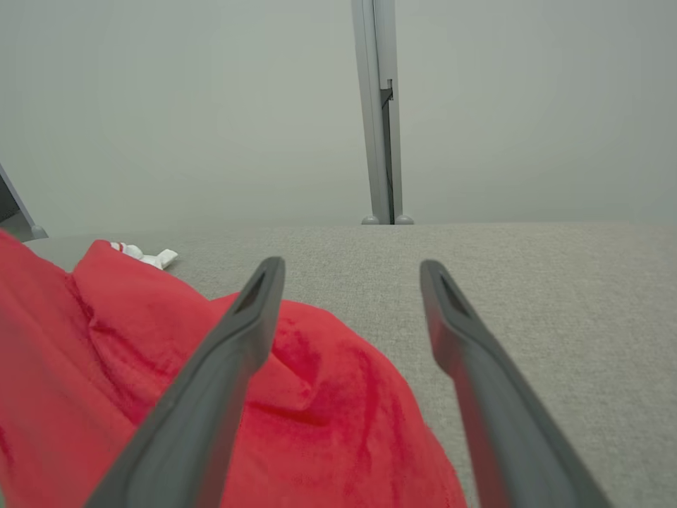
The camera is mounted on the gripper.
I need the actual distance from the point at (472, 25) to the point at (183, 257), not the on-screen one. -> Approx. 52.9 cm.
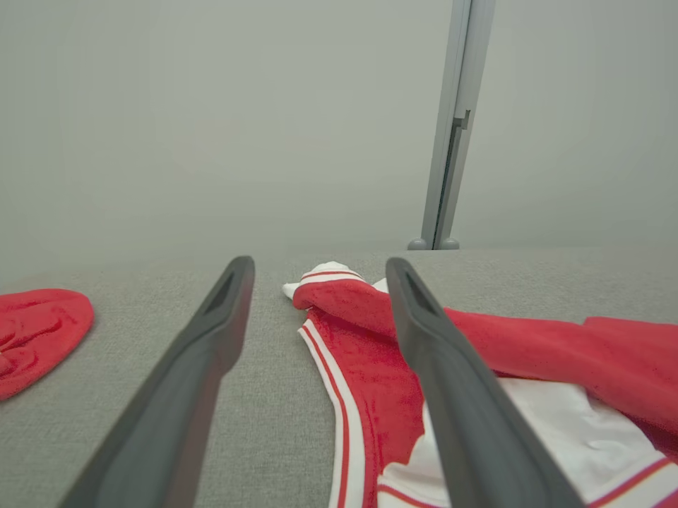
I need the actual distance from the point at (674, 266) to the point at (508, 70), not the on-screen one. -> Approx. 39.6 cm.
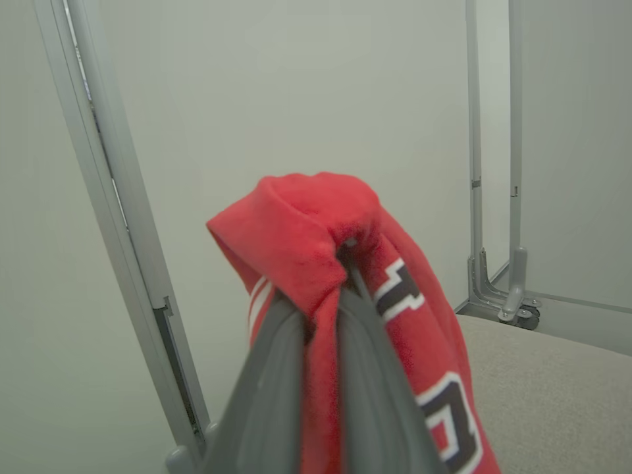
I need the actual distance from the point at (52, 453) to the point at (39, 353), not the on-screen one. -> Approx. 14.2 cm.
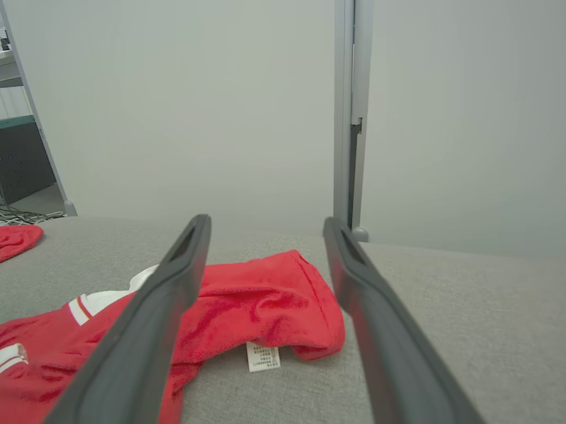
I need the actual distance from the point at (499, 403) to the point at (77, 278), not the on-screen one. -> Approx. 44.1 cm.
